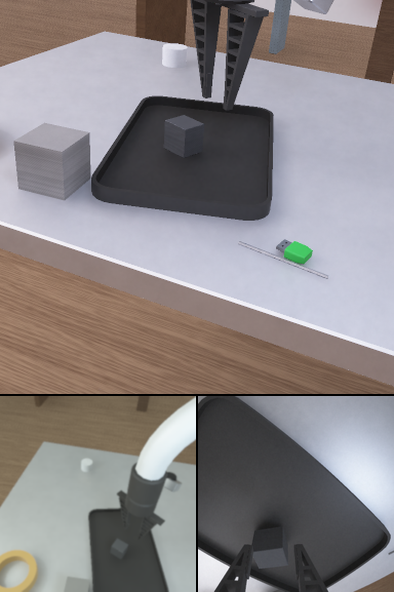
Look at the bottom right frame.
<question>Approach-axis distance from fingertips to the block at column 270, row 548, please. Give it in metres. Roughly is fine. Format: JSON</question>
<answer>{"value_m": 0.02}</answer>
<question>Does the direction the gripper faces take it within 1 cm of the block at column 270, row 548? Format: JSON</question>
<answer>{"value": false}</answer>
